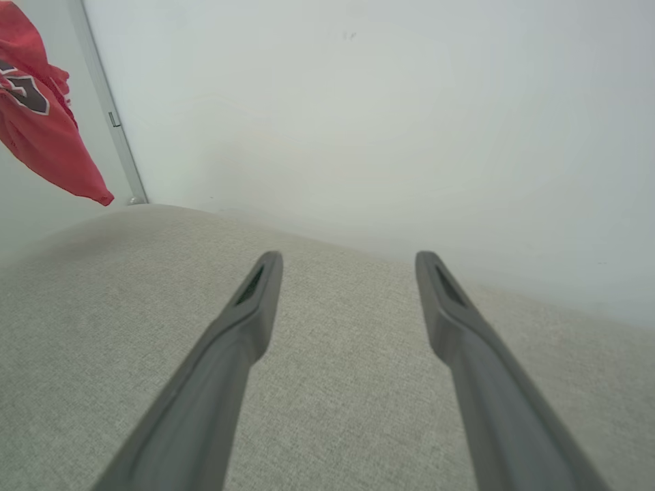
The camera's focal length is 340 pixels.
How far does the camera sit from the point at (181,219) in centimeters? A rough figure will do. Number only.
53
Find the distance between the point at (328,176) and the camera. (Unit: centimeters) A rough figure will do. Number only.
58
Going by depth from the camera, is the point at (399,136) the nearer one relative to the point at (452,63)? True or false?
false
